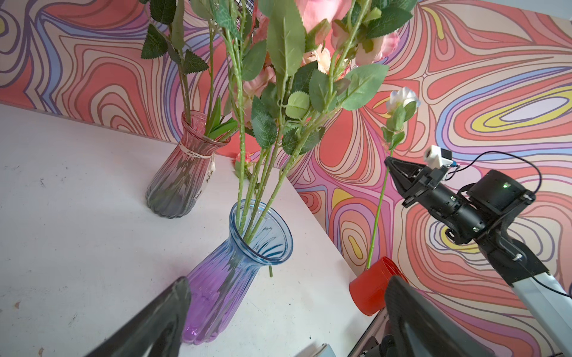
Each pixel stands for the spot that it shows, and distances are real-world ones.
How far are pixel x=438, y=272 and pixel x=396, y=148 from each other? No need to be exact.

Approximately 42 centimeters

How far are pixel x=87, y=13 and pixel x=415, y=107 from each other? No need to be exact.

Approximately 72 centimeters

How far are pixel x=144, y=211 and pixel x=509, y=210 from each other? No need to be exact.

Approximately 70 centimeters

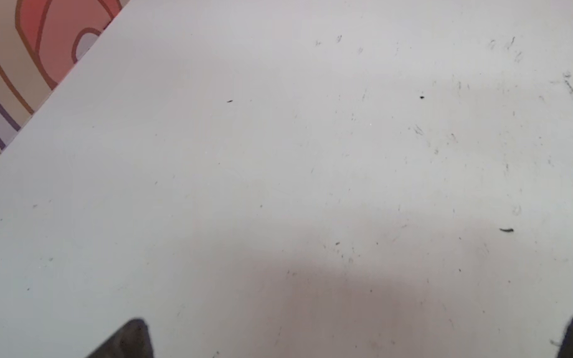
How far are pixel x=229, y=74 and pixel x=481, y=158 from each other? No need to be exact.

Approximately 16 centimeters

How far are pixel x=30, y=103 and pixel x=159, y=350 from each other? No need to be exact.

Approximately 25 centimeters

How far are pixel x=438, y=250 and pixel x=8, y=224 from each other? No need to be exact.

Approximately 21 centimeters

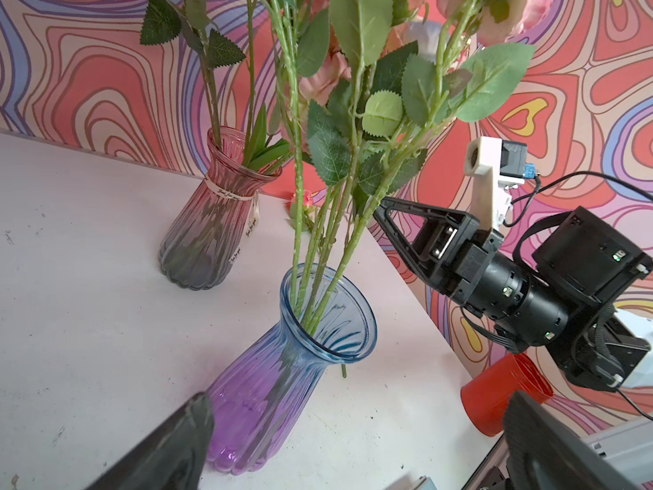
How far are pixel x=445, y=468 and pixel x=172, y=397 from each other? No need to be exact.

Approximately 44 centimeters

How far are pixel x=398, y=123 and pixel x=67, y=463 from each other? No need to be exact.

Approximately 39 centimeters

How far are pixel x=382, y=415 and pixel x=334, y=159 from each other? No need to be exact.

Approximately 44 centimeters

